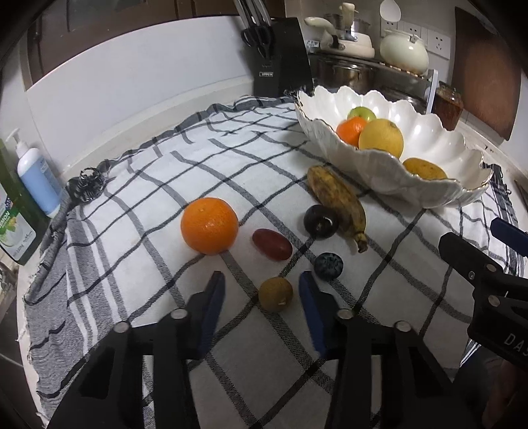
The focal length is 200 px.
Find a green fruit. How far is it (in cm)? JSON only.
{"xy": [361, 113], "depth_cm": 23.6}
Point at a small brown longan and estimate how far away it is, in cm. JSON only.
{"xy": [276, 294], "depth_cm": 11.8}
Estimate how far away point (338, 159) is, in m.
0.177
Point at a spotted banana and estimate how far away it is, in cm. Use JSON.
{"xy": [337, 198], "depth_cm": 15.8}
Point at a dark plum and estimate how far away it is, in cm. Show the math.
Pixel: (321, 221)
Edge pixels: (308, 208), (332, 235)
Size in the image = sqrt((332 - 308)^2 + (235 - 208)^2) = 36 px
Actual size: about 2.9 cm
Depth = focal length * actual size / size in the image = 200 * 2.9 / 36 = 16.1 cm
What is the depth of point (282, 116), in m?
0.344
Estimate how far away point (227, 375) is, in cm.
9.9
